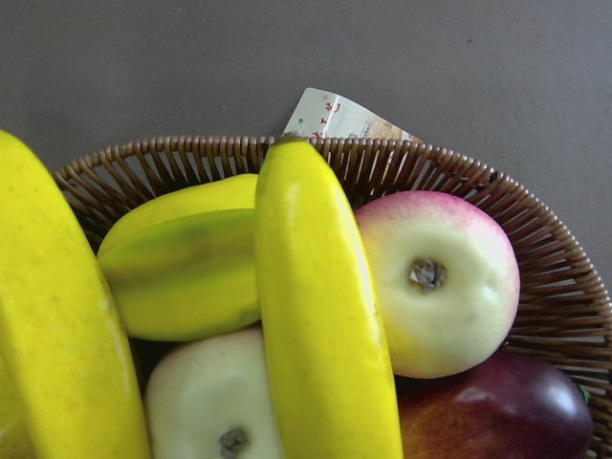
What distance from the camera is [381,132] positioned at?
243mm

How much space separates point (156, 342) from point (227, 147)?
89 mm

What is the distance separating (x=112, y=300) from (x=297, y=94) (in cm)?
14.8

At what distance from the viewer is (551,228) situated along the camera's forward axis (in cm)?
20.4

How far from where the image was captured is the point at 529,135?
0.818 ft

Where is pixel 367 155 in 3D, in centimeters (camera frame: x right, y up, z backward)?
(2.8, 3.3, -20.4)

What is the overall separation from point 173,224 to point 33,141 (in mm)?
131

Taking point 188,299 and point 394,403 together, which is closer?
point 394,403

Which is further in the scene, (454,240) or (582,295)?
(582,295)

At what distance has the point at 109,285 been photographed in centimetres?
17.0

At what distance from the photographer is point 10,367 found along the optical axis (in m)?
0.141

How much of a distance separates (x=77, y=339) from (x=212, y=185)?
0.084m

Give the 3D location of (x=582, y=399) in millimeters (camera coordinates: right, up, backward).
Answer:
(121, -75, -193)

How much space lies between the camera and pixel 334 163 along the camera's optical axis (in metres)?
0.206

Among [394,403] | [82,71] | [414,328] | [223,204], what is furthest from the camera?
[82,71]

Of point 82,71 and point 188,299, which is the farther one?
point 82,71

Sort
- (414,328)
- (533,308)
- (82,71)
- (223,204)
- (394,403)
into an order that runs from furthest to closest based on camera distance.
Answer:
1. (82,71)
2. (533,308)
3. (223,204)
4. (414,328)
5. (394,403)

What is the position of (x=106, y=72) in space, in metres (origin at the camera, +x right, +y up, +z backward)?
(-0.112, 0.087, -0.247)

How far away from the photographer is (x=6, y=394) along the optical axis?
16.2cm

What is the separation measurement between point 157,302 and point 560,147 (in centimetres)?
22.8

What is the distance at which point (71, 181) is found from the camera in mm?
204

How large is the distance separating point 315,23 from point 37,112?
0.163 m

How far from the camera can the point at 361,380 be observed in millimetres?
133
